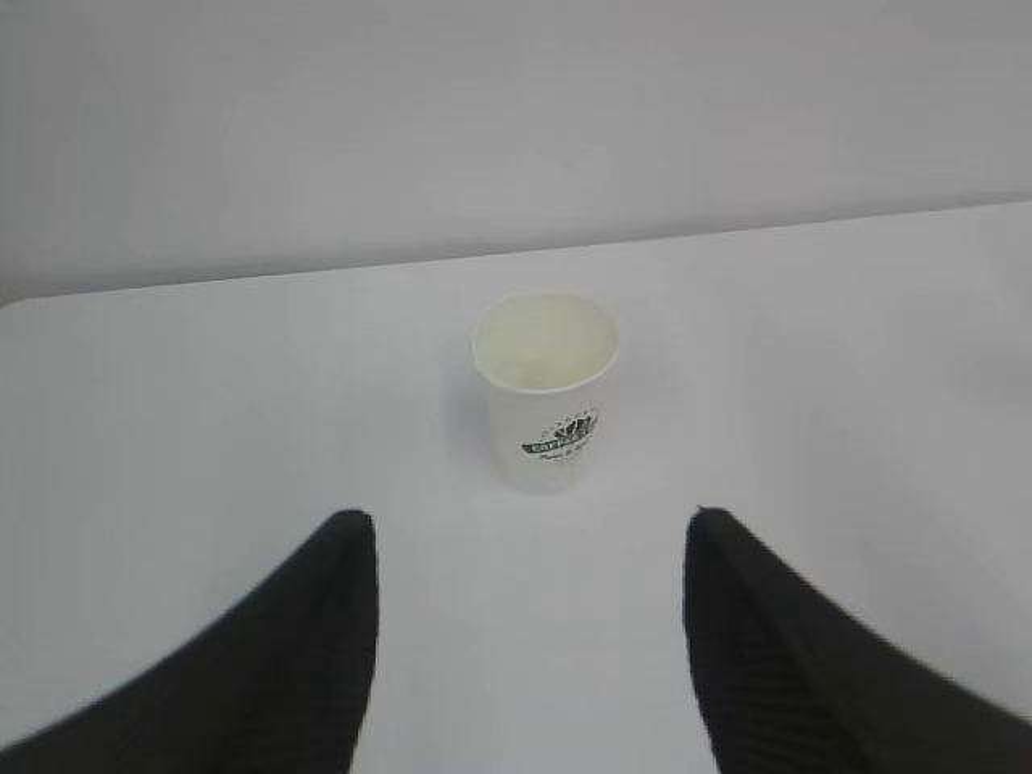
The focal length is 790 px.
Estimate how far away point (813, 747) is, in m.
0.07
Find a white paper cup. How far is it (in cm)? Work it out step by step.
Position in the image: (545, 347)
Opposite edges: (516, 484), (555, 291)
Apparent size = √((555 - 516)² + (484 - 291)²) = 197 px
Physical size ≈ 13.1 cm
Depth = focal length × physical size / apparent size = 790 × 13.1 / 197 = 52.5 cm
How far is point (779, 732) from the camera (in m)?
0.08
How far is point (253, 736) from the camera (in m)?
0.07
